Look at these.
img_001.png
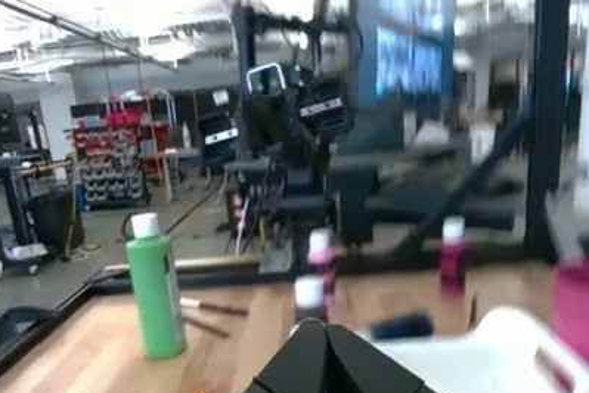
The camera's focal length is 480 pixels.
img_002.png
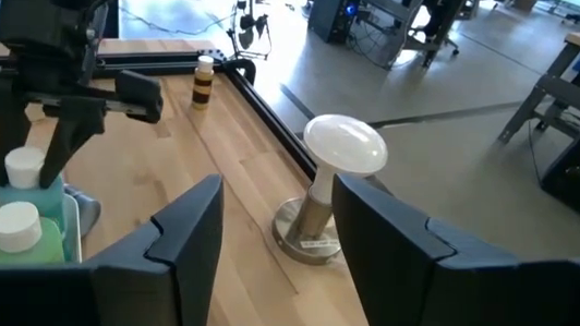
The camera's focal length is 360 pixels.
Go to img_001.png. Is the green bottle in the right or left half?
left
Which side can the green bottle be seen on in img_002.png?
left
